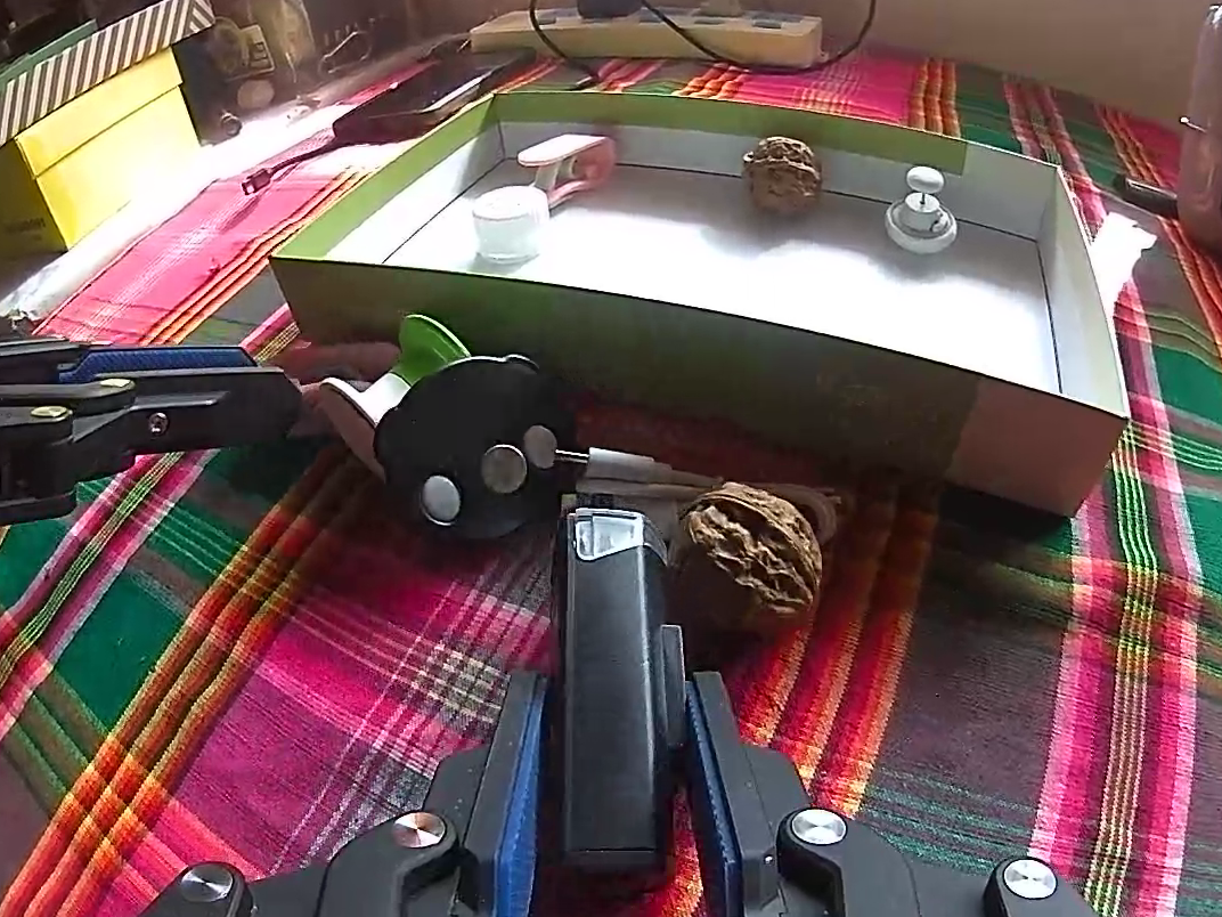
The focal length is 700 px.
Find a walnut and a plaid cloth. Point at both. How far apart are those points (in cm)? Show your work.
Walnut: pixel (748, 553), depth ≈ 12.7 cm
Plaid cloth: pixel (951, 682), depth ≈ 12.8 cm
Gap across the image ≈ 5.1 cm
Depth gap = 12.8 - 12.7 = 0.1 cm
Straight-line distance = √(gap across the image² + depth gap²) = √(5.1² + 0.1²) = 5.1 cm
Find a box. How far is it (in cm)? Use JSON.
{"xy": [57, 178], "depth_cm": 31.8}
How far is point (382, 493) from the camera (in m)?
0.174
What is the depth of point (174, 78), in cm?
37.2
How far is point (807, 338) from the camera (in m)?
0.142
